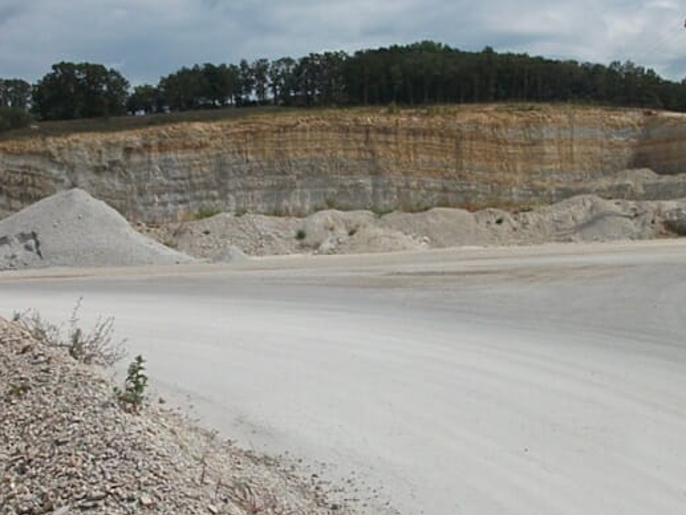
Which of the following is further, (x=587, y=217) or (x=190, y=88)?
(x=190, y=88)

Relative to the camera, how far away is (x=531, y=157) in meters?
55.8

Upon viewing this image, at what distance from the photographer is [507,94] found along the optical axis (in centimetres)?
7008

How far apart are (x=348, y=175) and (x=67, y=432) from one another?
47533 millimetres

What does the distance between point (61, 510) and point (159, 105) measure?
66.3 metres

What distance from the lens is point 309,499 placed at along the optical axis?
23.3ft

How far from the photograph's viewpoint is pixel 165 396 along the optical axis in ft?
31.1

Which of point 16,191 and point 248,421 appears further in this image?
point 16,191

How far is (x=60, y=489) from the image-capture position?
601 cm

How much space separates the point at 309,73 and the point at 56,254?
141ft

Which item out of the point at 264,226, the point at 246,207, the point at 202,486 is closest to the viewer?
the point at 202,486

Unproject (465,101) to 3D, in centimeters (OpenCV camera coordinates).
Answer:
(867, -1110, 6919)

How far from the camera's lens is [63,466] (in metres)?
6.23

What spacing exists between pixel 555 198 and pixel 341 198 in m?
12.0

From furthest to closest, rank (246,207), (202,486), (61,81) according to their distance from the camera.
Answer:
(61,81), (246,207), (202,486)

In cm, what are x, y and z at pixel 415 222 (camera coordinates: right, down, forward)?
(345, -166, 4580)

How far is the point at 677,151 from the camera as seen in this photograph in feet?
179

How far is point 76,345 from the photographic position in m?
9.06

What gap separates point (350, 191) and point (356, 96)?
18133 millimetres

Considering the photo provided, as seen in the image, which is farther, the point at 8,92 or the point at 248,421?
the point at 8,92

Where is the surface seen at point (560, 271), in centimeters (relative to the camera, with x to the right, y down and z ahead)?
(492, 32, 2196)

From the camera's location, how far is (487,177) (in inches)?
2163

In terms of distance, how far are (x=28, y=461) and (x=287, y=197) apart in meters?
46.9
